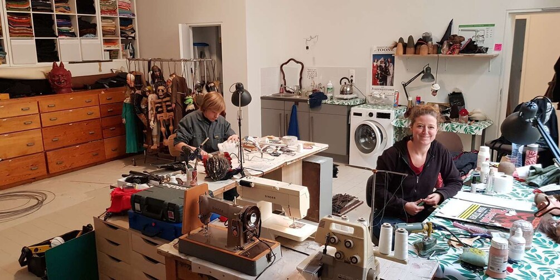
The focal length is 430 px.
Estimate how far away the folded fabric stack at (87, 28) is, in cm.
641.4
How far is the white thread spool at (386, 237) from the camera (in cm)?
187.6
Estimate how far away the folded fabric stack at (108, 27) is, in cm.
671.1
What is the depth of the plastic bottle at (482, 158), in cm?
308.2
